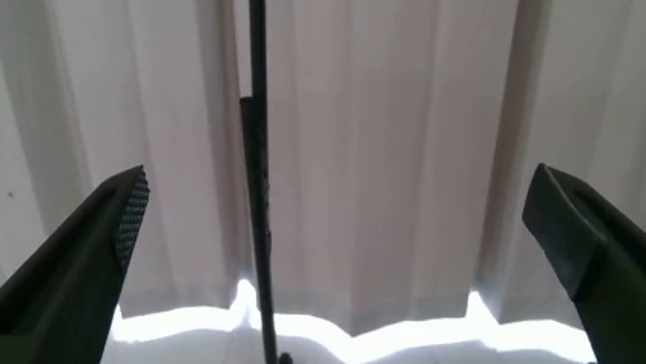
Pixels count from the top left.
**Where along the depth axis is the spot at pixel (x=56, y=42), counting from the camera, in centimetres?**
101 centimetres

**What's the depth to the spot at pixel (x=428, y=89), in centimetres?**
103 centimetres

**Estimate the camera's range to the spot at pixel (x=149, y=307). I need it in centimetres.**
128 centimetres

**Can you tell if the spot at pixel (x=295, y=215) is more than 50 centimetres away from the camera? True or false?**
true

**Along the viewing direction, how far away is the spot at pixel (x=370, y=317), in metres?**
1.25 metres

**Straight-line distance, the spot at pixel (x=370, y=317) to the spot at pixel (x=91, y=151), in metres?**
0.77 metres

